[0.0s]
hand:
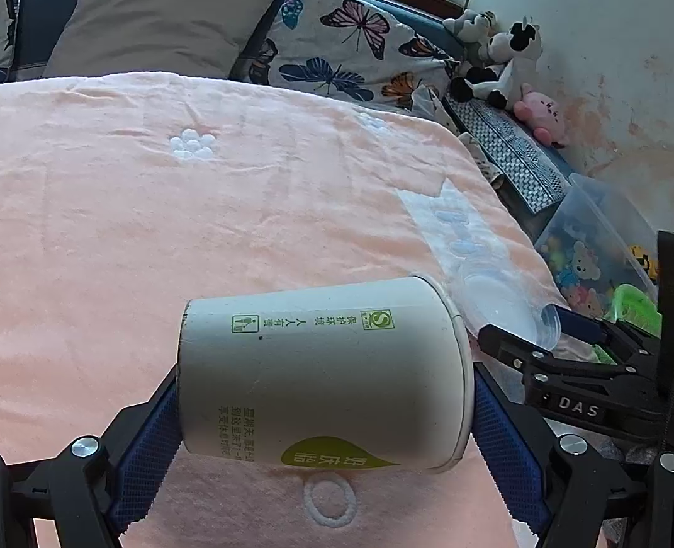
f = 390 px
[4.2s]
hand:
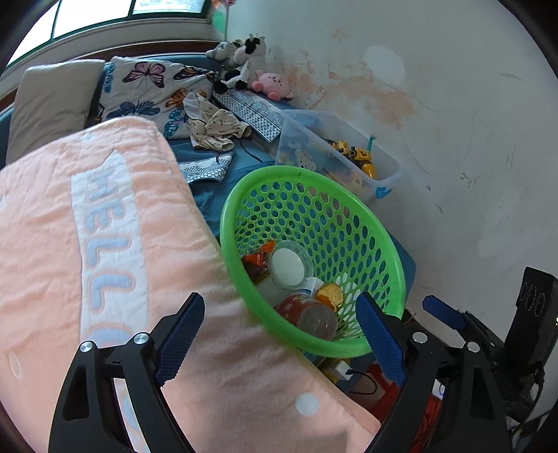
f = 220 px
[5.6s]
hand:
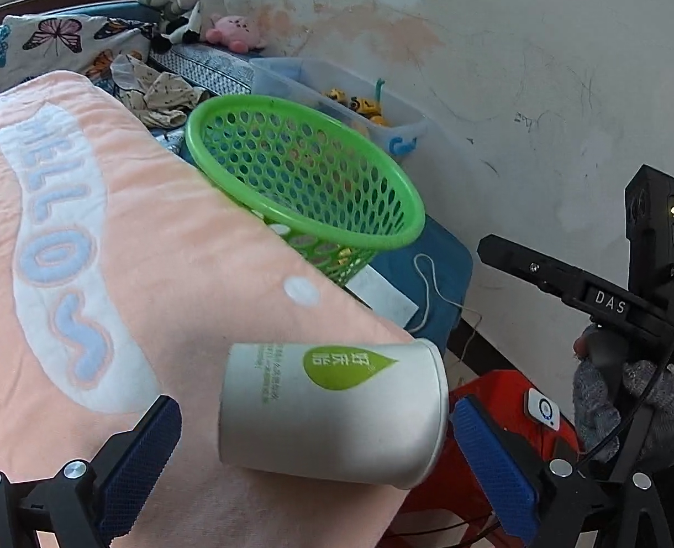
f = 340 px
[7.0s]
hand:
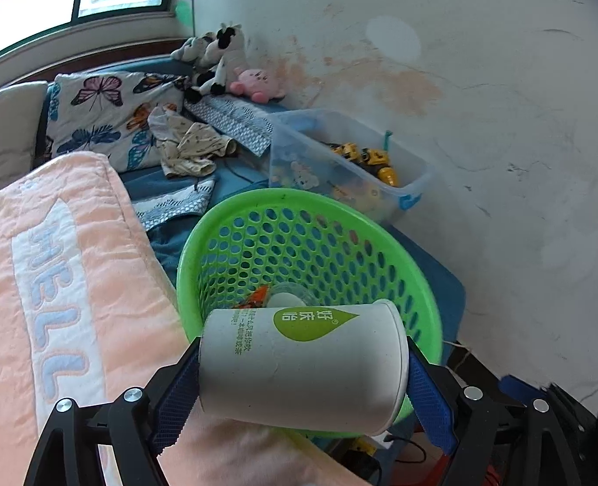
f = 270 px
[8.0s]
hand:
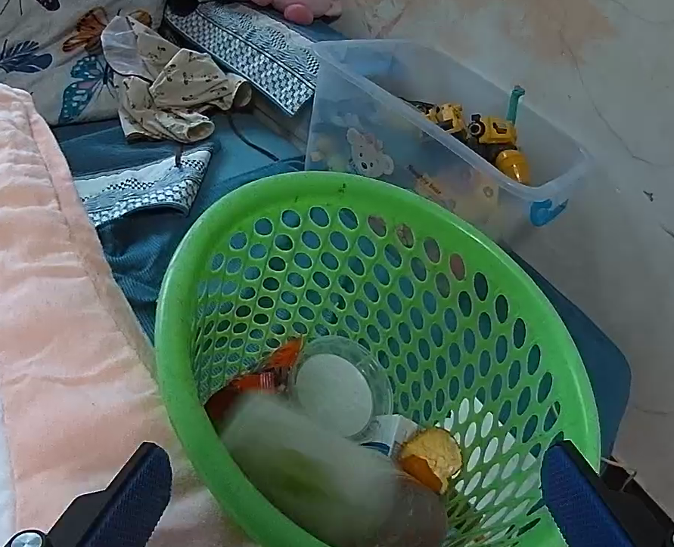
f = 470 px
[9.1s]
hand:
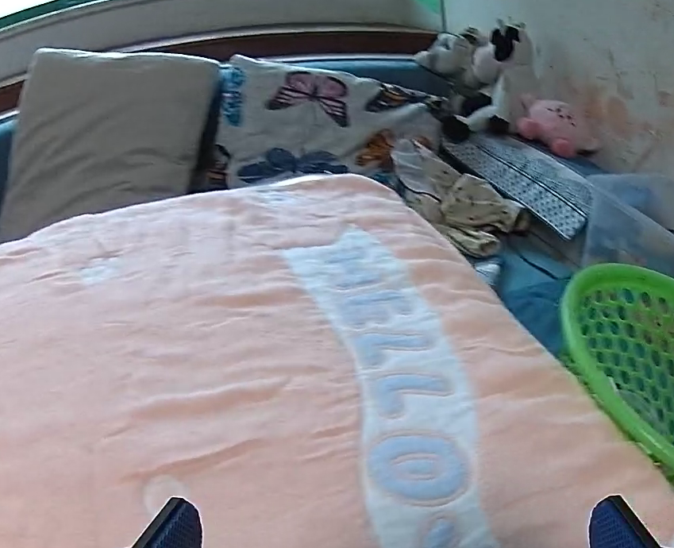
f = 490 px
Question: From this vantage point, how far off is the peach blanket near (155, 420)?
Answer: ~0.282 m

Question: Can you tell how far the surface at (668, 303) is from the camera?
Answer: ~0.422 m

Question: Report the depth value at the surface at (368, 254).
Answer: ~0.453 m

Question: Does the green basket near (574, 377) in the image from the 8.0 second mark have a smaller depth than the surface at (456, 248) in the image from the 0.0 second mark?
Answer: yes

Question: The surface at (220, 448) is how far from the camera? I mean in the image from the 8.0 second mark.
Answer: ~0.159 m

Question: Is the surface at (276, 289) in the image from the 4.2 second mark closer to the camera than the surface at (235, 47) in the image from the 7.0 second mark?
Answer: yes

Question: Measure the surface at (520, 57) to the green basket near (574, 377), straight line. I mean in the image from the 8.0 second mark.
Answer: ~0.687 m

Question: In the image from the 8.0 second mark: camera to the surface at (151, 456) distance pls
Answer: ~0.100 m

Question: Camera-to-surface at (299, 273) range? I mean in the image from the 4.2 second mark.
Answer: ~0.407 m

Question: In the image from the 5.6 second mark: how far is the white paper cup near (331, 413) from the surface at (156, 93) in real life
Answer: ~1.092 m

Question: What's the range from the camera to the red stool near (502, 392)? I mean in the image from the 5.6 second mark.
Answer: ~0.513 m

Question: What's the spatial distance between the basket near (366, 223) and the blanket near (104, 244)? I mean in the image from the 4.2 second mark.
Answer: ~0.370 m

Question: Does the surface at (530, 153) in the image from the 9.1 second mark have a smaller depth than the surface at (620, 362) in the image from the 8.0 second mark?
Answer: no

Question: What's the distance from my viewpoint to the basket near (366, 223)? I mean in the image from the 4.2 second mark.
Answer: ~0.339 m

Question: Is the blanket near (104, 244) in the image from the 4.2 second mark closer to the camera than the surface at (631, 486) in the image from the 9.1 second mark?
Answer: yes

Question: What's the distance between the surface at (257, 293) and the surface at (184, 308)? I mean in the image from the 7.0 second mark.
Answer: ~0.200 m

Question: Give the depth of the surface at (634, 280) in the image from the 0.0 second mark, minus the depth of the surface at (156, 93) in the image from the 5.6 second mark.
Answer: -0.192 m

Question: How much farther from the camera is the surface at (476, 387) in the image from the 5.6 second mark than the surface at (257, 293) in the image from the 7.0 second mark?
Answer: 0.201 m

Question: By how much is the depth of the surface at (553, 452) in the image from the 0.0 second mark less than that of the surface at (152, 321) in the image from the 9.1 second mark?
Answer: 0.297 m

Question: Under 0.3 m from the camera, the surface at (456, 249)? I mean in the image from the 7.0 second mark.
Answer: no

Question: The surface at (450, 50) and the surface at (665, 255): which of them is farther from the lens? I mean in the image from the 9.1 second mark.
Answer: the surface at (450, 50)

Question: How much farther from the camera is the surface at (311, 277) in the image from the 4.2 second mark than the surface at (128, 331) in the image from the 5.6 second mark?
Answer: 0.243 m

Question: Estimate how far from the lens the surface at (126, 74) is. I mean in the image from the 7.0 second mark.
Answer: ~0.737 m

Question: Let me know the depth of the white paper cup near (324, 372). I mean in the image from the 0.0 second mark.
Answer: ~0.101 m

